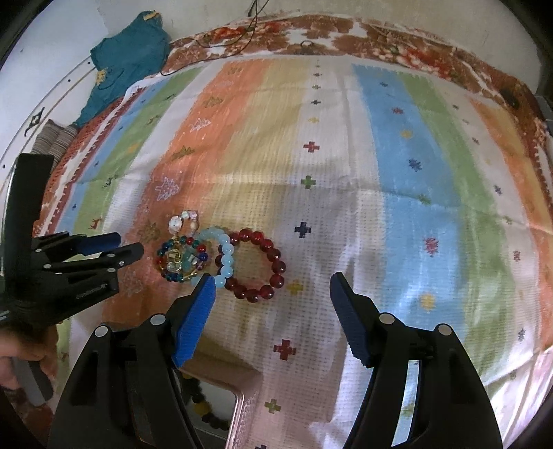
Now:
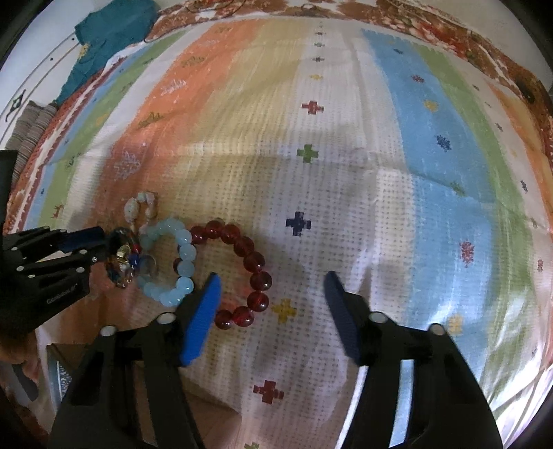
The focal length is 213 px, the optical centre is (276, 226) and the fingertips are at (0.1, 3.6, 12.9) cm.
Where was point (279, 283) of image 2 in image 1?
[291, 269]
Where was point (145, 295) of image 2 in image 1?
[190, 285]
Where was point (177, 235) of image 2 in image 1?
[219, 238]
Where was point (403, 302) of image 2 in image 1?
[379, 281]
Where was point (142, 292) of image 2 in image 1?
[187, 283]
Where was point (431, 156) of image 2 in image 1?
[402, 176]
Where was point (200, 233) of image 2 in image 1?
[235, 238]
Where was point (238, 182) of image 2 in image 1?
[261, 203]
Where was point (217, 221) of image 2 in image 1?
[247, 229]
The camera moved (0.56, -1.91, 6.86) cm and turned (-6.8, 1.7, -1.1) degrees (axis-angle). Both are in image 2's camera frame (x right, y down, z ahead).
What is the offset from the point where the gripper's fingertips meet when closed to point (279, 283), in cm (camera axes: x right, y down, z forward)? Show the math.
Match in image 1: (291, 269)
Lens distortion: small
Without the rotation = (291, 269) rotated by (6.8, -1.7, 1.1) degrees = (284, 243)
Parallax in y = 243 - 283 = -40 px
Pixels from centre = 243 - 226 = 17 px
Depth = (focal length * move down - pixels from centre * move ahead) / parallax = (213 * (-1.91) - 17 * 6.86) / (-40) = (-406.83 - 116.62) / (-40) = -523.45 / (-40) = 13.1 cm
Right of the camera = (x - centre x) * depth / focal length = (279 - 276) * 13.1 / 213 = 0.2 cm
Down from the camera = (y - centre y) * depth / focal length = (283 - 226) * 13.1 / 213 = 3.5 cm
Offset = (right, down, depth) - fingertips = (0.2, 3.5, 13.1) - (0.1, 3.6, 12.9) = (0.1, -0.1, 0.2) cm
Between the fingers? yes
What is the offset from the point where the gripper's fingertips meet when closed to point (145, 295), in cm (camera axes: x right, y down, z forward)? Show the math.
Match in image 1: (190, 285)
Lens distortion: too large to triangulate
Depth: about 13.7 cm
Right of the camera: about -10.2 cm
Down from the camera: about 5.4 cm
Offset = (right, down, depth) - fingertips = (-10.2, 5.4, 13.7) - (0.1, 3.6, 12.9) = (-10.3, 1.8, 0.8) cm
Between the fingers? no
